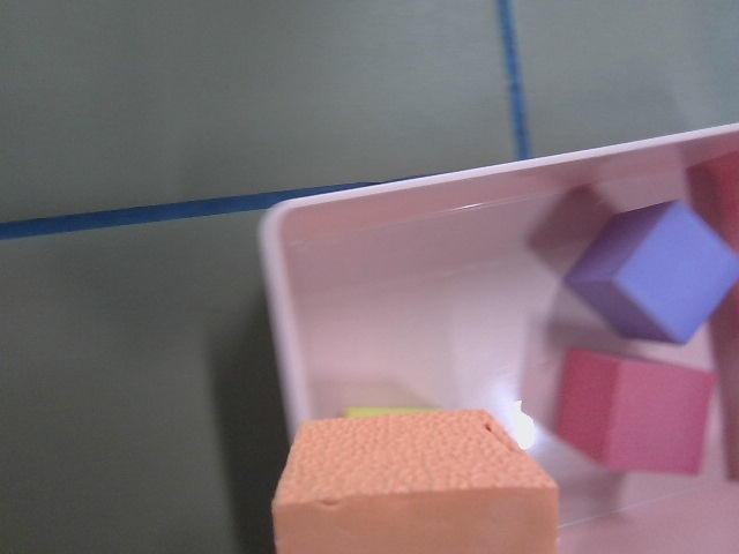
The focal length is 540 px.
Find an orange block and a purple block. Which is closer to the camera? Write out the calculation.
Orange block: at (432, 481), depth ~ 11.1 cm
Purple block: at (658, 270), depth ~ 31.3 cm
Compare the depths: 11.1 < 31.3
Closer to the camera: orange block
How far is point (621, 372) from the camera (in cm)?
30.9
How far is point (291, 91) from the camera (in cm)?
34.1
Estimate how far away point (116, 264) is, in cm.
32.5
